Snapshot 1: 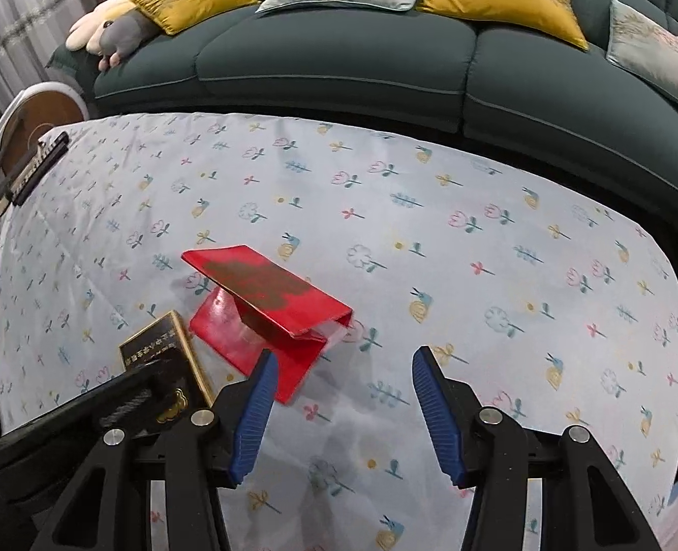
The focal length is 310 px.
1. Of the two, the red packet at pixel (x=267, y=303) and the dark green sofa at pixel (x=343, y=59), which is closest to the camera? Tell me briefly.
The red packet, by the look of it.
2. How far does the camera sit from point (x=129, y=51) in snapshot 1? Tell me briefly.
About 73.2 centimeters.
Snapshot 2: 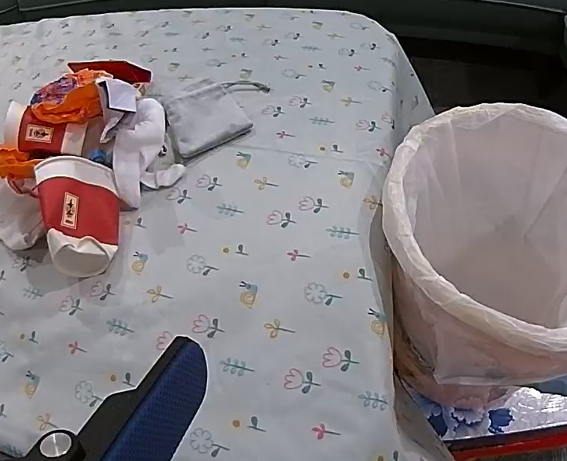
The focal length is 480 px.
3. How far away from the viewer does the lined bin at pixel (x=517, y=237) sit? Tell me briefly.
Roughly 50.9 centimeters from the viewpoint.
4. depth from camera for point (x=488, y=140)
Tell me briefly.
43.6 centimeters from the camera.
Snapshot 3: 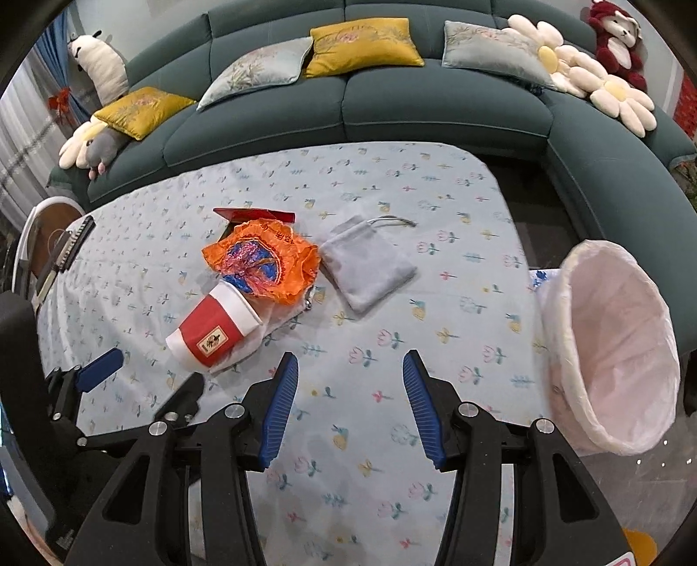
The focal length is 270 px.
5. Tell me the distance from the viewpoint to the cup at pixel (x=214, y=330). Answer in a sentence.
I'd say 20.9 centimeters.
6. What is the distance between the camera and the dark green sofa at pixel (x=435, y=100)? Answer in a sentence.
I'd estimate 61.6 centimeters.
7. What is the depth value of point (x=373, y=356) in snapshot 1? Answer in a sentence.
That's 17.5 centimeters.
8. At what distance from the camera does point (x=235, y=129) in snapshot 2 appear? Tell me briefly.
45.8 centimeters or so.
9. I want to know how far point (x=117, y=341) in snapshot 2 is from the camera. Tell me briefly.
Roughly 34.2 centimeters.
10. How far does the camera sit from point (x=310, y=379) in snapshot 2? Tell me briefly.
About 31.2 centimeters.
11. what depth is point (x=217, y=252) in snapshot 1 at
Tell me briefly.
18.8 centimeters or so.
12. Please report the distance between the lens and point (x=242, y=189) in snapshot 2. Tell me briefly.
Close to 42.0 centimeters.
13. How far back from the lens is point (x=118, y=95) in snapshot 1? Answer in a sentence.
The camera is 80.0 centimeters from point (x=118, y=95) in snapshot 1.
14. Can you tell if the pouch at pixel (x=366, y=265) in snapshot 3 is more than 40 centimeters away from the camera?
No
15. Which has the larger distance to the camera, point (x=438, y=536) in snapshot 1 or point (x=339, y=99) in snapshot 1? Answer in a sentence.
Point (x=339, y=99) in snapshot 1 is more distant.
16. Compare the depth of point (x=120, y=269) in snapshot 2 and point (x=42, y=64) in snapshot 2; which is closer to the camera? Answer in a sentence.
Point (x=120, y=269) in snapshot 2 is nearer the lens.
